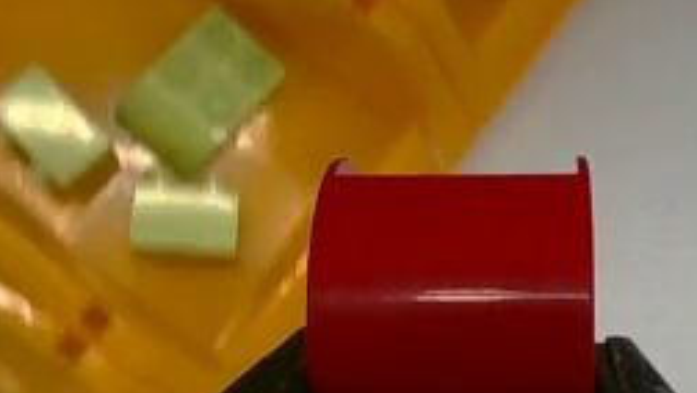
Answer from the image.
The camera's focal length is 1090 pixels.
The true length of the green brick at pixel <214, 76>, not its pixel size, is 4.6 centimetres.
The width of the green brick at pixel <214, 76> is 3.2 centimetres.
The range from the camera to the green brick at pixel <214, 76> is 34.3 centimetres.
